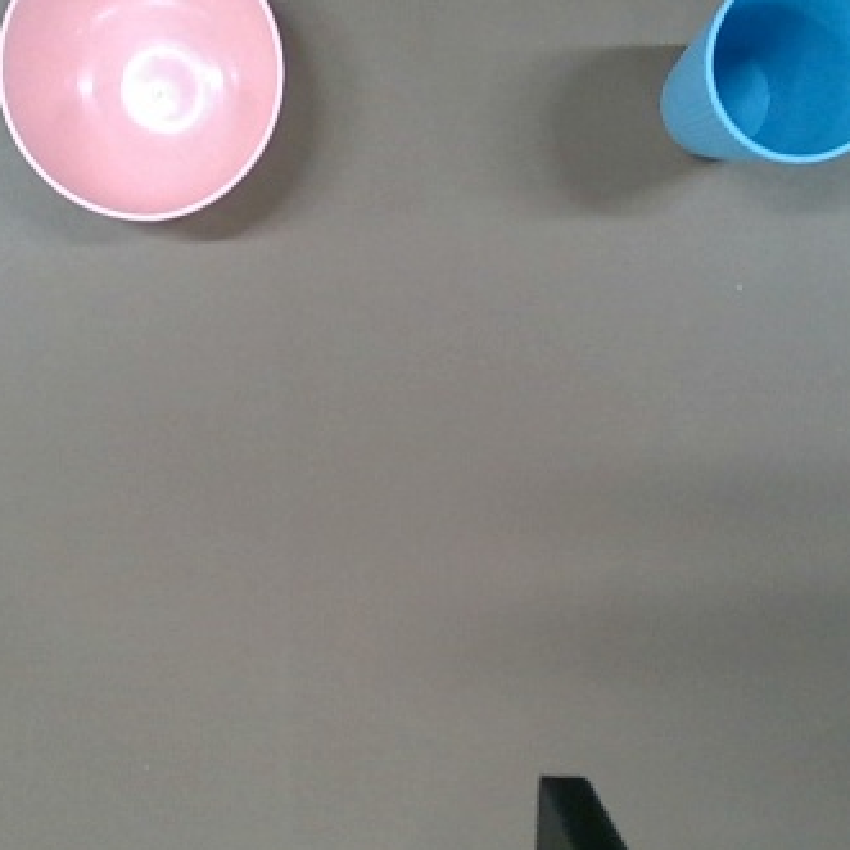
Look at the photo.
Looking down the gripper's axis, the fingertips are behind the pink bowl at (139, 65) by 36.9 cm.
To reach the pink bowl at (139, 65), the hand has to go left.
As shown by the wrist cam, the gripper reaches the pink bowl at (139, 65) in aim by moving up.
